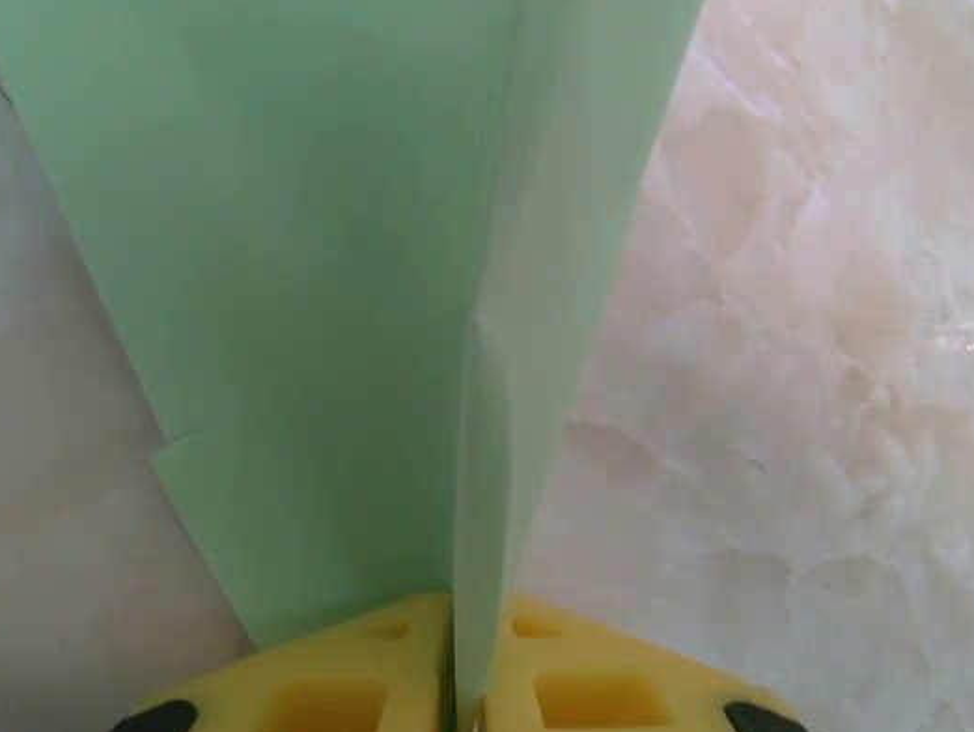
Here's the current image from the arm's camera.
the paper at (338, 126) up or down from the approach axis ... Up.
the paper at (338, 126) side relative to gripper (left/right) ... Left.
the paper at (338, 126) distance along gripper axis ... 2.1 centimetres.
